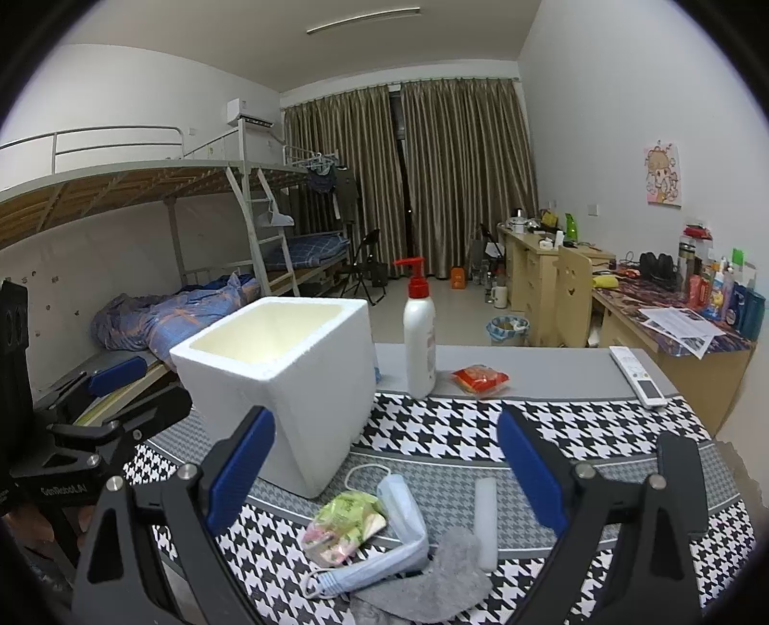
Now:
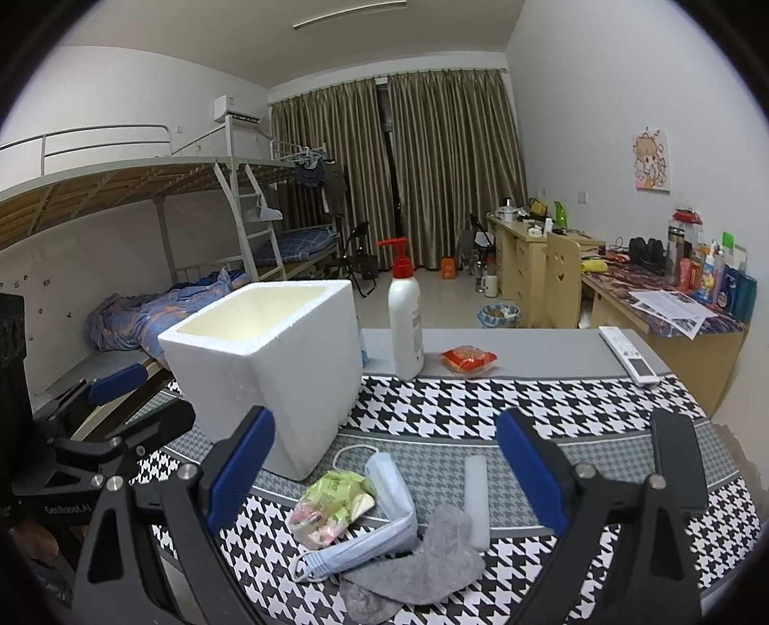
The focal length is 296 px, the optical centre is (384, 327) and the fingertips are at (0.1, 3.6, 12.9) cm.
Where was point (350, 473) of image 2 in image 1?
[363, 494]
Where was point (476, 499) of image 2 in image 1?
[485, 522]
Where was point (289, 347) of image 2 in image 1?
[305, 371]
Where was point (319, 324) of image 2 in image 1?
[335, 346]
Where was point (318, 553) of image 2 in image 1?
[331, 572]
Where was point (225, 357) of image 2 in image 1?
[242, 381]
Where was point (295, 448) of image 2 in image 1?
[307, 466]
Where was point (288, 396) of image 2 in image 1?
[303, 418]
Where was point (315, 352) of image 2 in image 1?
[331, 373]
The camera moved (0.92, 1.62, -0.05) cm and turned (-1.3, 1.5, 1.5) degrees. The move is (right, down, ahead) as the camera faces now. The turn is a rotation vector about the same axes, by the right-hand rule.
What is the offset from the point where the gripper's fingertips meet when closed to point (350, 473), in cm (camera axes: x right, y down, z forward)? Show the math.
In image 1: (363, 494)
Lens distortion: too large to triangulate
Depth by eye ≈ 24.1 cm
Right of the camera ≈ -3.1 cm
Down from the camera ≈ 13.1 cm
Offset = (right, down, depth) - fingertips = (-3.1, 13.1, 24.1) - (0.1, 3.6, 12.9) = (-3.2, 9.5, 11.2) cm
Between the fingers? no
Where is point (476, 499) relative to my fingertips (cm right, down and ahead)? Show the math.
In image 1: (485, 522)
Lens distortion: too large to triangulate
Depth by eye ≈ 22.5 cm
Right of the camera ≈ 8.3 cm
Down from the camera ≈ 15.5 cm
Offset = (right, down, depth) - fingertips = (8.3, 15.5, 22.5) - (0.1, 3.6, 12.9) = (8.2, 11.9, 9.6) cm
Between the fingers? no
